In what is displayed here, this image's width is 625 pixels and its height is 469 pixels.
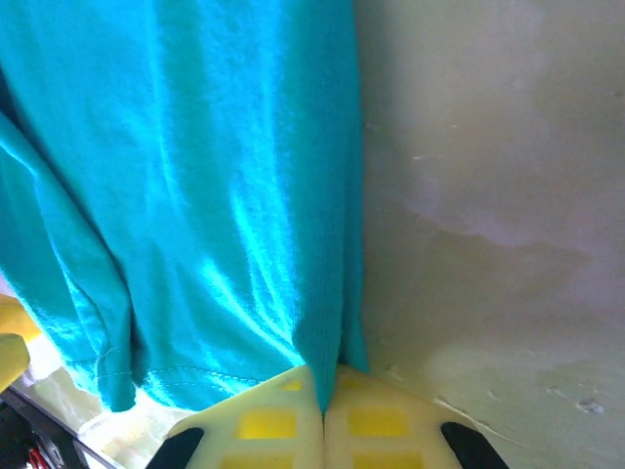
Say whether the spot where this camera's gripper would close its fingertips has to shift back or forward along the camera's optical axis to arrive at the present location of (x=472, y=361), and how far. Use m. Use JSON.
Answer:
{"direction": "back", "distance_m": 0.019}

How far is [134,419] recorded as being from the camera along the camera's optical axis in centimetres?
19.5

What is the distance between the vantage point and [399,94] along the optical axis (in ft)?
0.211

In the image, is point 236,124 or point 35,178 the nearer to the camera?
point 236,124

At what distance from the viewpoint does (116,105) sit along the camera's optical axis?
107mm

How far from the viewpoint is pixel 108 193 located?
12.4 centimetres

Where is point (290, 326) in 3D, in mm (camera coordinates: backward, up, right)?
(-89, -21, -6)

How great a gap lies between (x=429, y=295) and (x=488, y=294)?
0.011 metres

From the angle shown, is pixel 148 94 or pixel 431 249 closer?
pixel 431 249

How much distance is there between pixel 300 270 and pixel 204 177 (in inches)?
1.34

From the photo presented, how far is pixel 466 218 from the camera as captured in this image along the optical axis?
6.5 centimetres

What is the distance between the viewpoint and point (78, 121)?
0.119m

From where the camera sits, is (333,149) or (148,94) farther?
(148,94)

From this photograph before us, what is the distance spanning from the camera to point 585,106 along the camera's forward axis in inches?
2.01

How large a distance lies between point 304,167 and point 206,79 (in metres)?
0.031

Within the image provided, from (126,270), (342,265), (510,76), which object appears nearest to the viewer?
(510,76)

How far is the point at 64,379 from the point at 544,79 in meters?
0.291

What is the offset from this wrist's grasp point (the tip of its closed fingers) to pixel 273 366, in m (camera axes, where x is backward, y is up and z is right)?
(-0.013, 0.000, -0.013)

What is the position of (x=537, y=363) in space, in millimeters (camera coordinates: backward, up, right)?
(-67, -23, 39)

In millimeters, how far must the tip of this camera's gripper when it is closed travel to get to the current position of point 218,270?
39

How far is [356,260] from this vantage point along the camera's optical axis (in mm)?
79

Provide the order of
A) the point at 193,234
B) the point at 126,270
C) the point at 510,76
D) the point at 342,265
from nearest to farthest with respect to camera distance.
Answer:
the point at 510,76 < the point at 342,265 < the point at 193,234 < the point at 126,270

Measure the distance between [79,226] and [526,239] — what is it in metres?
0.141

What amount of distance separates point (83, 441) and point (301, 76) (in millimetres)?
319

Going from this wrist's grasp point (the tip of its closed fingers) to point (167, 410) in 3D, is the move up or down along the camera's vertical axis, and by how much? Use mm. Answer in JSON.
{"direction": "down", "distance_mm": 41}

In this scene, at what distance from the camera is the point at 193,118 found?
8.8 centimetres

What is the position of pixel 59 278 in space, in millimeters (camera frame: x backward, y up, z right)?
(-153, -18, -104)
